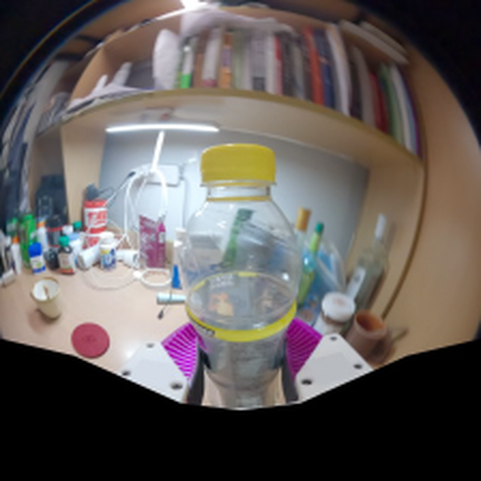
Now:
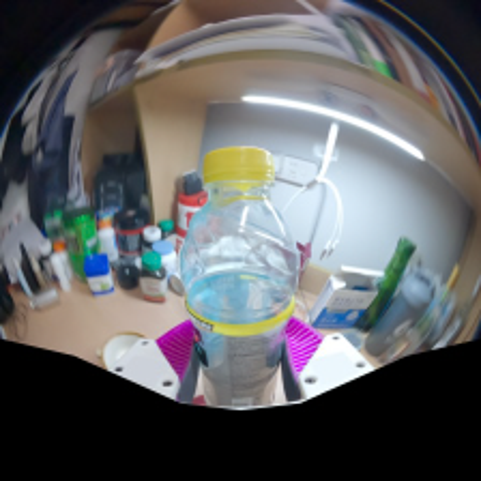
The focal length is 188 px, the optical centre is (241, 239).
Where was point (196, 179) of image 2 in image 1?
[94, 188]
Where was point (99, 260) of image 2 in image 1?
[36, 245]
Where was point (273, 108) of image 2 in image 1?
[149, 129]
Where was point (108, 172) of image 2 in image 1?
[44, 189]
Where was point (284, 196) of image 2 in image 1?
[157, 195]
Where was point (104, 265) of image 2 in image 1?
[38, 247]
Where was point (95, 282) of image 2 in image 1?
[34, 261]
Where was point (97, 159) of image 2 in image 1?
[38, 181]
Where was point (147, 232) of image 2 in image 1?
[64, 229]
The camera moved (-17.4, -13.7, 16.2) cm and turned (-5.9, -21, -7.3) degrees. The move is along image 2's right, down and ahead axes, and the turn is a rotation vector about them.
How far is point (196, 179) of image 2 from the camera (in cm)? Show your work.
Same point in image 1: (94, 188)
Lens distortion: too large to triangulate
Depth ≈ 45.8 cm
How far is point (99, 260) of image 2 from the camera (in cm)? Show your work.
Same point in image 1: (36, 245)
Lens distortion: too large to triangulate
Depth ≈ 32.5 cm
